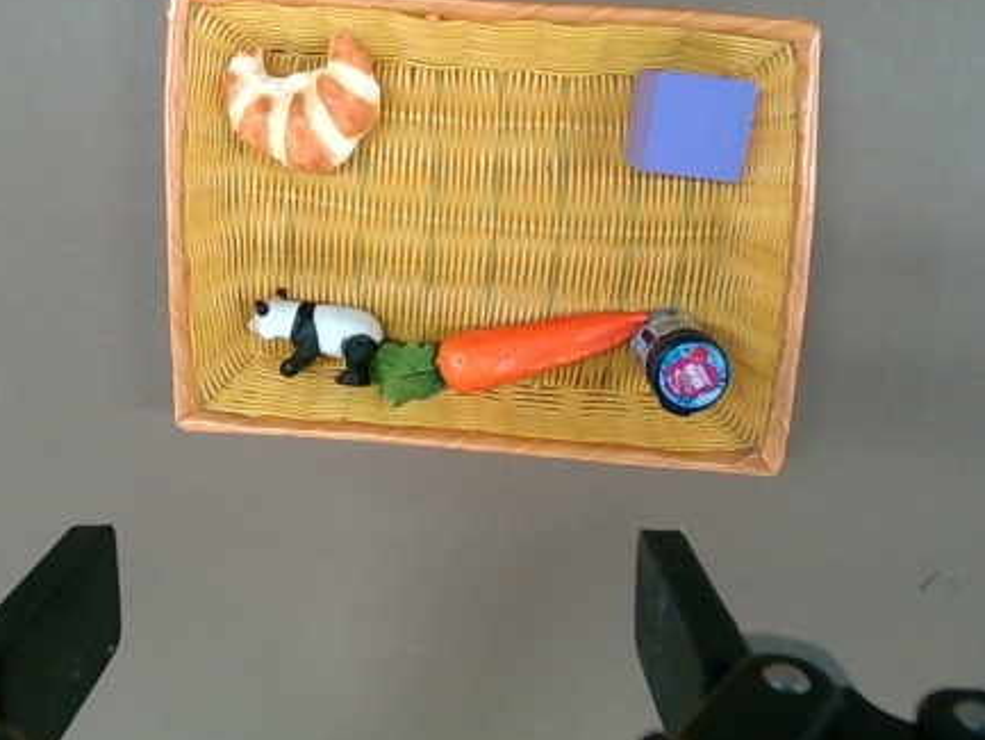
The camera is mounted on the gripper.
[INFO] the small jar @ column 685, row 365 horizontal side vs hand: right
[INFO] lateral correction for the croissant @ column 305, row 119: left
[INFO] left or right from the jaws to the toy panda @ column 321, row 329: left
[INFO] fingertips to the purple block @ column 690, row 124: right 165 millimetres / up 105 millimetres / forward 376 millimetres
[INFO] end effector lateral offset to the carrot @ column 483, row 358: right 43 millimetres
[INFO] Image vertical correction to aim the fingers at the croissant @ column 305, row 119: up
